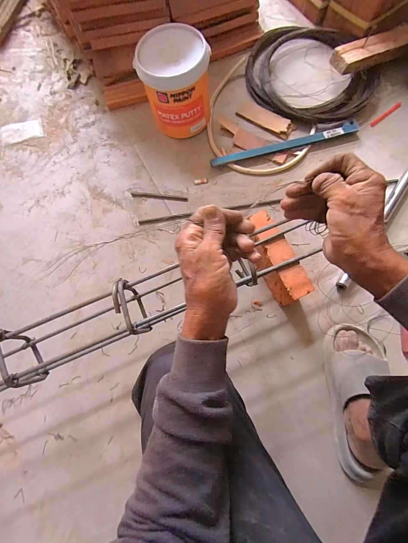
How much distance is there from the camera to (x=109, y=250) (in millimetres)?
627

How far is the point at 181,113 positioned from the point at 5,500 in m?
0.882

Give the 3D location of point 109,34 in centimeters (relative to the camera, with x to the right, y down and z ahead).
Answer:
(-23.5, -59.0, 65.5)

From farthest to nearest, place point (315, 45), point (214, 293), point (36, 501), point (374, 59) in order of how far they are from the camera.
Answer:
point (315, 45)
point (374, 59)
point (36, 501)
point (214, 293)

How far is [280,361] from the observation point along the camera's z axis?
56.3 centimetres

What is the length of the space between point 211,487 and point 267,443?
0.313 metres

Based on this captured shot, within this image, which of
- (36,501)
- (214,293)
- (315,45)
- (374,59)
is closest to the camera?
(214,293)

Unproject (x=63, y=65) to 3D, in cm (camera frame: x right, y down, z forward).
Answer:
(-39.6, -58.3, 74.5)

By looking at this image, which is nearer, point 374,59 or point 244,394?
point 244,394

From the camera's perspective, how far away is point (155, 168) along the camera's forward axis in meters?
0.676

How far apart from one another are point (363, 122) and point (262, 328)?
0.597m

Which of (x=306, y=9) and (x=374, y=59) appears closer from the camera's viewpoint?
(x=374, y=59)

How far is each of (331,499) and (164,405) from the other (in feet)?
1.439

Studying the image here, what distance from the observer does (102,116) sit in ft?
2.342

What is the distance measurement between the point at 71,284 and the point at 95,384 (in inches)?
9.06

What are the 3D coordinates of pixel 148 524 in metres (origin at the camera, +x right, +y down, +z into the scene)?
(-0.051, 0.229, 0.239)

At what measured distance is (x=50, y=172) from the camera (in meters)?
0.680

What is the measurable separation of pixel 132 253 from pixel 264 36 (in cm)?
70.7

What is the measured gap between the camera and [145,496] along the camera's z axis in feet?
0.824

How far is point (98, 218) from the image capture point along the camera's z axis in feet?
2.132

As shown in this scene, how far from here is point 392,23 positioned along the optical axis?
0.683 metres

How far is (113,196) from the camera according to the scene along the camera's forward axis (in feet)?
2.165

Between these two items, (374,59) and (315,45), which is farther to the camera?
(315,45)
